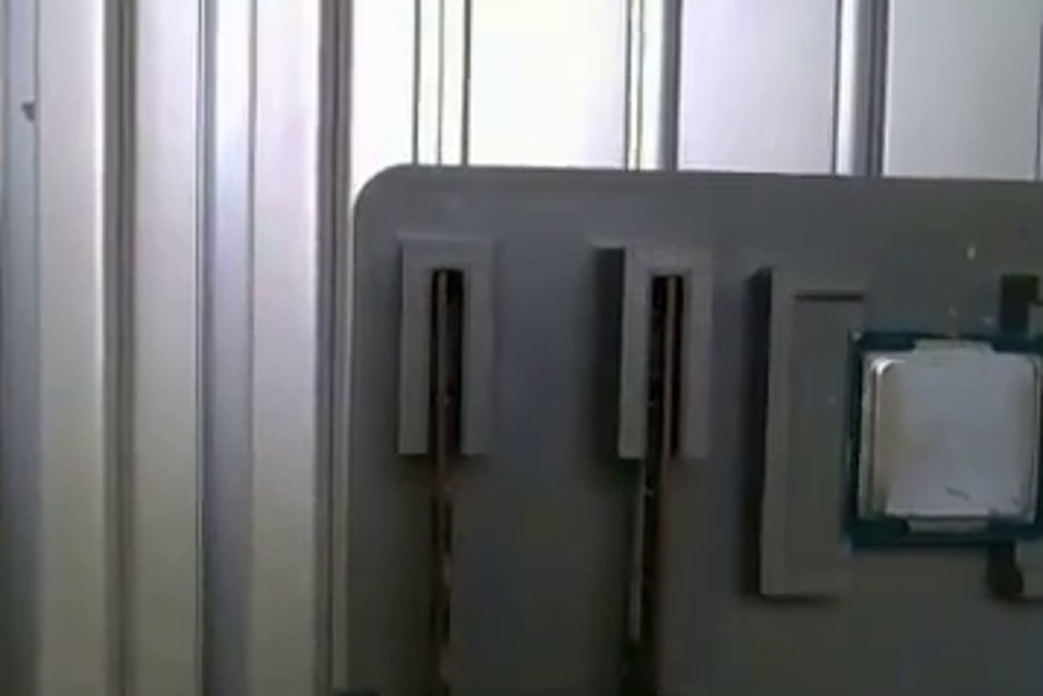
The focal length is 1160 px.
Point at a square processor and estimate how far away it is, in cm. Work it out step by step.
Position in the image: (948, 405)
Opposite edges: (946, 542), (954, 337)
Size in pixels = √((954 − 946)² + (542 − 337)²) = 205 px
Physical size ≈ 3.6 cm
Depth = focal length × physical size / size in pixels = 1160 × 3.6 / 205 = 20.4 cm
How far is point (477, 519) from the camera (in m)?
0.208
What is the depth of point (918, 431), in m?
0.200
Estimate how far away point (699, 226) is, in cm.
20.7
